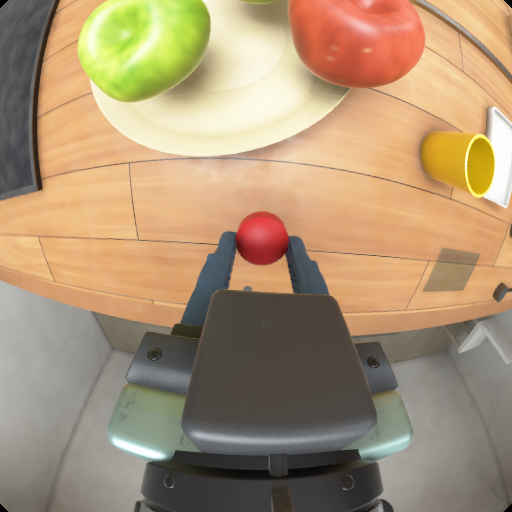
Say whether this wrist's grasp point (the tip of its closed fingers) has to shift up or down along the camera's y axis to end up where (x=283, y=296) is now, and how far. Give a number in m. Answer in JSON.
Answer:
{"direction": "down", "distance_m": 0.020}

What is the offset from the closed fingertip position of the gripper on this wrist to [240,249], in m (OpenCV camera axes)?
(-0.016, 0.005, -0.009)

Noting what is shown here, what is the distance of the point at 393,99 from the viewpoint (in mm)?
189

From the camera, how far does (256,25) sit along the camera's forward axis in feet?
0.487

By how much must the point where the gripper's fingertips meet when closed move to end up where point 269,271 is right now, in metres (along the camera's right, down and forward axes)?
(0.016, 0.033, 0.153)

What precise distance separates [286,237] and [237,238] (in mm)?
36

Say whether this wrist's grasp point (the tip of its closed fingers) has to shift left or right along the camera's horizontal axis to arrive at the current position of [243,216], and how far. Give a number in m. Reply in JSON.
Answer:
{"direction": "left", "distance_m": 0.021}

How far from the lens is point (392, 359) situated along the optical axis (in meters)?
1.988

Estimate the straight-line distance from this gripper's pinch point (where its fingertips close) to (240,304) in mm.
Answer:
124

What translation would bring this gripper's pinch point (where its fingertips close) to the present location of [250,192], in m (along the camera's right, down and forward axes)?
(-0.011, -0.070, 0.096)

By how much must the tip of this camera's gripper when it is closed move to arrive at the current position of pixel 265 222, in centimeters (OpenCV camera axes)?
(0.2, -1.3, -1.9)

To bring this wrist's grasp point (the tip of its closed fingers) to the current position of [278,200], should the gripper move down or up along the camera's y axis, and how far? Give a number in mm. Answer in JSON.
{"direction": "up", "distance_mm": 61}

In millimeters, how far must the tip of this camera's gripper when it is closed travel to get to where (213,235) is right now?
142

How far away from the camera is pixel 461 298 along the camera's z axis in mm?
357

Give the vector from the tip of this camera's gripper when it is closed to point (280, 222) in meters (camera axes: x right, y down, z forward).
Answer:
(0.013, -0.014, -0.014)

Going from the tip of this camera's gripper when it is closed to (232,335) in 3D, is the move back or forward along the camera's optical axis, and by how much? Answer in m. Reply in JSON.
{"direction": "back", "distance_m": 0.130}

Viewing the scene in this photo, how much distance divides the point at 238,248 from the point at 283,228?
0.037 m

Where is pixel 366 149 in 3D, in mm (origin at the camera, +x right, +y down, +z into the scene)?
(143, -138, 229)

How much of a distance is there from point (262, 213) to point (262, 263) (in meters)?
0.038

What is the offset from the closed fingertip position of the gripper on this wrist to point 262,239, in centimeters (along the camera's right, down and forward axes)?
(0.0, -0.2, -1.7)
